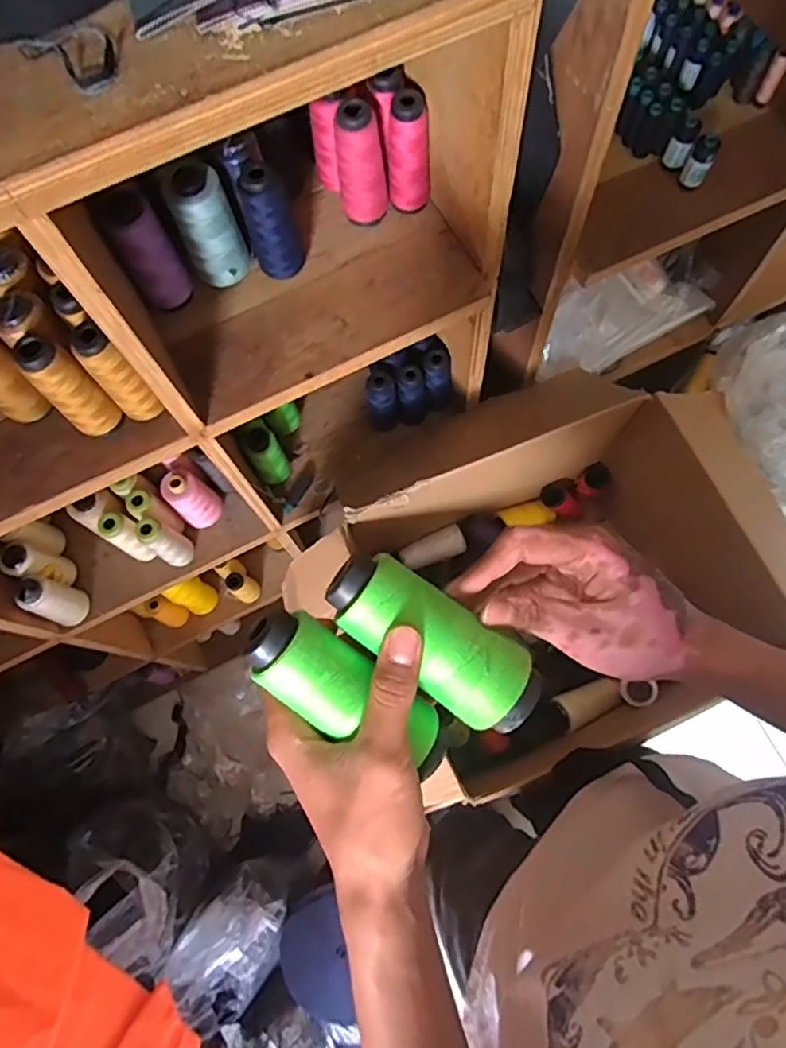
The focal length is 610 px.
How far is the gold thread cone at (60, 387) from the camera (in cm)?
54.3
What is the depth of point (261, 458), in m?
0.843
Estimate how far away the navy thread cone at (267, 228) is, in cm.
59.7
